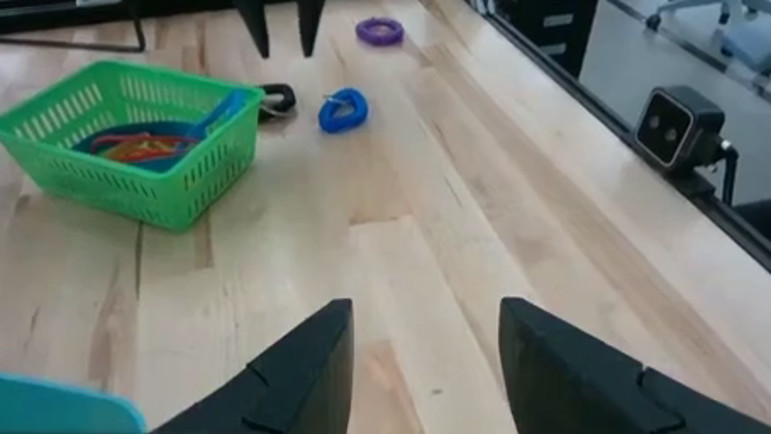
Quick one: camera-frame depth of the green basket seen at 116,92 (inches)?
17.0 inches.
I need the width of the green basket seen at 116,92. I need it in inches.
6.3 inches.
